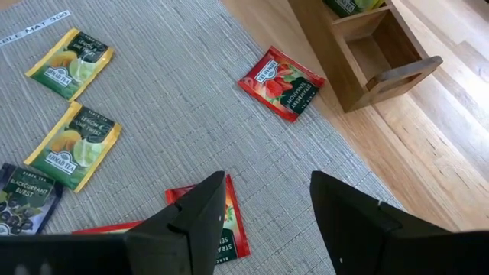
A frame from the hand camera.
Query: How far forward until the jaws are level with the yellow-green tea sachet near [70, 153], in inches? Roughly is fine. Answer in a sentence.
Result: The fingertips would draw level with the yellow-green tea sachet near [70, 153] after a forward move of 5in.
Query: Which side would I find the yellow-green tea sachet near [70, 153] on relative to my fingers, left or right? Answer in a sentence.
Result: Measured against the claw, the yellow-green tea sachet near [70, 153] lies left.
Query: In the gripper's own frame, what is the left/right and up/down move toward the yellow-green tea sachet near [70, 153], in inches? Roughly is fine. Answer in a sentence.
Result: The alignment correction needed for the yellow-green tea sachet near [70, 153] in the gripper frame is 7in left and 2in down.
